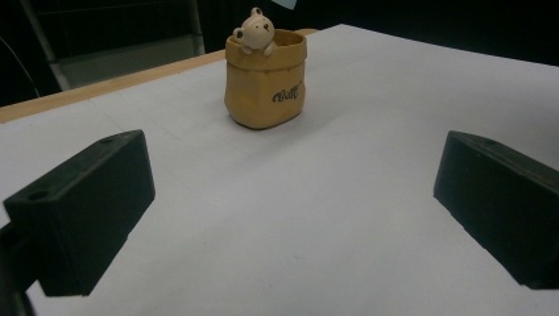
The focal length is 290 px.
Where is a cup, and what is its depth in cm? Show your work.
Pixel: (264, 82)
Edges: (227, 78), (304, 80)
Span in the image = √((304 − 227)² + (80 − 78)²) = 77 px
True span ≈ 7.4 cm
Distance = focal length × true span ÷ span in the image = 290 × 7.4 ÷ 77 = 27.9 cm
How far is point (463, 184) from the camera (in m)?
0.078
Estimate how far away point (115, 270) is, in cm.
16.2
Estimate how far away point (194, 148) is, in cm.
26.0
